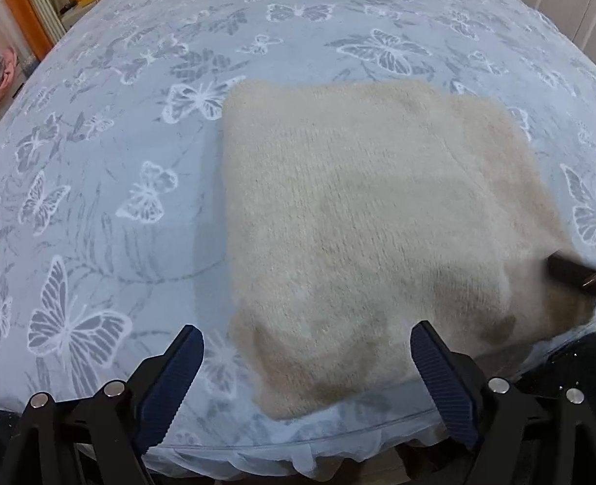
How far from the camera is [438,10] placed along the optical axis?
438 mm

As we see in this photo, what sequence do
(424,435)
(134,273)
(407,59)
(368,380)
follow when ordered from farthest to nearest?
(407,59), (134,273), (424,435), (368,380)

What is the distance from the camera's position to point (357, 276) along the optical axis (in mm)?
134

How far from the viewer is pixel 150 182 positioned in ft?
0.912

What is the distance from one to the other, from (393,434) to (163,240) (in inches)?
9.73

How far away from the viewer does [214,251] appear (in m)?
0.237

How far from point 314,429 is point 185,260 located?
0.548 ft

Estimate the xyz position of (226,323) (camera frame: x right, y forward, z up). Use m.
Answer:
(-0.053, 0.213, -0.060)

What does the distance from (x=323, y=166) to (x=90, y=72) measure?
600mm

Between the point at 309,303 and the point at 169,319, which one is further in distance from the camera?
the point at 169,319

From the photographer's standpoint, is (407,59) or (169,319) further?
(407,59)

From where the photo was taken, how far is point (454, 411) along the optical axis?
0.214ft

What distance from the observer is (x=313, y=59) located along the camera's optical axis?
34.8 cm

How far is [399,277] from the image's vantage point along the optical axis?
134 mm

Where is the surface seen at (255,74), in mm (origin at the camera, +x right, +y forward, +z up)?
(-56, 343, 218)

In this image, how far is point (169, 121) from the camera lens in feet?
1.045

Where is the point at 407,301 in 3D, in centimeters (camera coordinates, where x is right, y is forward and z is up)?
(5.1, 13.2, -2.8)

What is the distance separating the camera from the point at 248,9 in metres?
0.459

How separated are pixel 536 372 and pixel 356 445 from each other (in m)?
0.163

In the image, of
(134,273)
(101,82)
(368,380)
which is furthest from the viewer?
(101,82)

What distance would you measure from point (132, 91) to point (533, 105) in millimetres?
599

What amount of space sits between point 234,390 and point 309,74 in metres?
0.348

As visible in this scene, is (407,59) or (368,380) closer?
(368,380)
